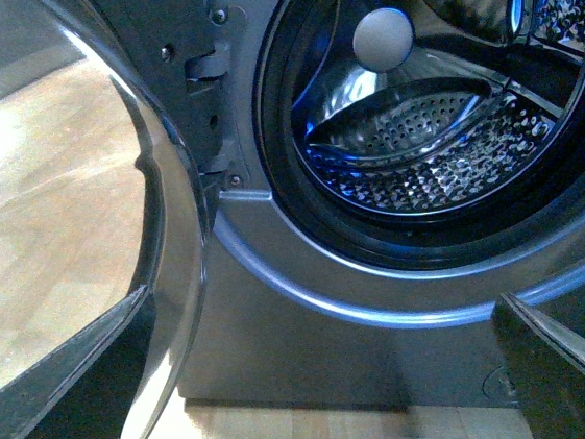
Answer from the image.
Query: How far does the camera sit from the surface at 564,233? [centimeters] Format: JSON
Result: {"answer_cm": 45.3}
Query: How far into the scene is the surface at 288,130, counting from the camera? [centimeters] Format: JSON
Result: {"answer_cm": 39.0}
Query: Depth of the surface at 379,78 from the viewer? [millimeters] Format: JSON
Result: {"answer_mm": 786}
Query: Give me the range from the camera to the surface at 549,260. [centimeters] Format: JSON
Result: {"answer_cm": 47.2}
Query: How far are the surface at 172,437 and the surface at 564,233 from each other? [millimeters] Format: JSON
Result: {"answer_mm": 569}
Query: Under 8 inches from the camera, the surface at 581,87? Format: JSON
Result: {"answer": false}
